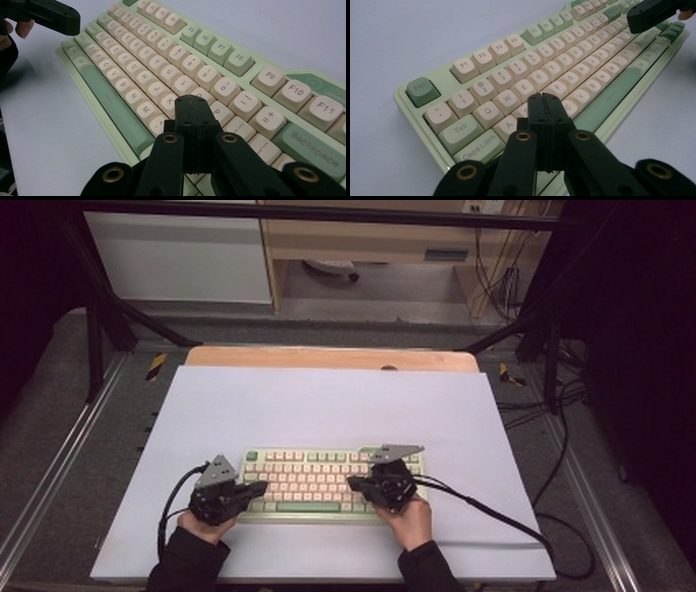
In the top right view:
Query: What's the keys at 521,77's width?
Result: Approximately 1.6 cm.
